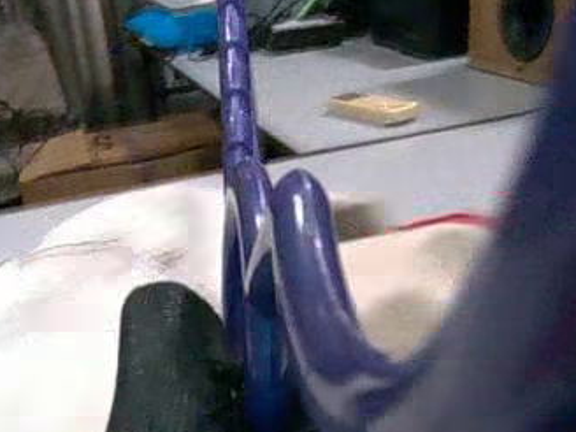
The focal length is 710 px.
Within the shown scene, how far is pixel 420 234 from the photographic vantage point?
12.74 inches

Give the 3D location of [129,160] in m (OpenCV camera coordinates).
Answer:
(-0.302, -0.104, 1.336)

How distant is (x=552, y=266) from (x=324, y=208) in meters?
0.032

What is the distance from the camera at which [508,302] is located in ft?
0.186

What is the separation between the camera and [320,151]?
0.747 m

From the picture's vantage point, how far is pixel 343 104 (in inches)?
33.65

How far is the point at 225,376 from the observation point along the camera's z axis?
74 mm

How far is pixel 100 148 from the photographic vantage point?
4.568 feet

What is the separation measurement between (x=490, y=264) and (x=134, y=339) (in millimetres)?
41

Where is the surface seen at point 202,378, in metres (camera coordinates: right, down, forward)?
(-0.009, 0.017, 0.072)

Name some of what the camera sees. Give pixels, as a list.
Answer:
- blue hanger [239, 259]

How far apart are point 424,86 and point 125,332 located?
89.7 centimetres

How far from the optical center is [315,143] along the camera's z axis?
76.7 cm

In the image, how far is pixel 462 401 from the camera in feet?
0.191
